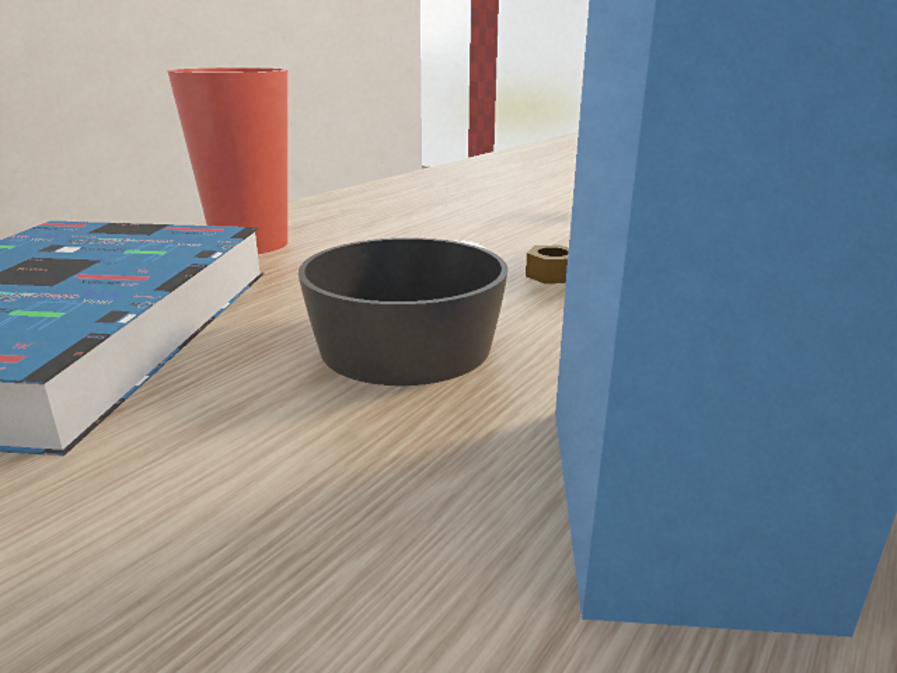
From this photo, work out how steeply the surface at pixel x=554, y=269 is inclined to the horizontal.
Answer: ~90°
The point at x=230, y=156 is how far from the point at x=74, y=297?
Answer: ~14 centimetres
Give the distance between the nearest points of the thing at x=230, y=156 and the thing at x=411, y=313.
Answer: ~11 centimetres
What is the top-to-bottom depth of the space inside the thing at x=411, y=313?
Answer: ~3 centimetres
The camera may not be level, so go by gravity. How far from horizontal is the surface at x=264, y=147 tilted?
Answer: ~84°
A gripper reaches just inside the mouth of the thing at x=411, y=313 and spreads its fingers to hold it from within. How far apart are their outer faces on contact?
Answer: ~8 centimetres
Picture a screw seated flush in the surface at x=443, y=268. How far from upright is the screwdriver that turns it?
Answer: ~81°
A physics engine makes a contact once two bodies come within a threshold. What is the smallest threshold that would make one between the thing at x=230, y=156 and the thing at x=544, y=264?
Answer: ~15 centimetres
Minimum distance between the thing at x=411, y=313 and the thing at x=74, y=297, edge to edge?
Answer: ~5 centimetres
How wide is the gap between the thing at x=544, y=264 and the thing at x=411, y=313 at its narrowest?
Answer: ~6 centimetres
